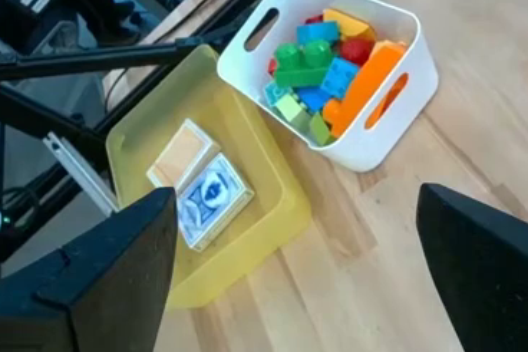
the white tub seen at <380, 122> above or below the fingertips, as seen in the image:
Above.
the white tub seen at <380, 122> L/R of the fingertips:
Right.
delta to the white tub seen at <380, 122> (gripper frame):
Right by 3.5 inches, down by 3.0 inches, forward by 10.9 inches.
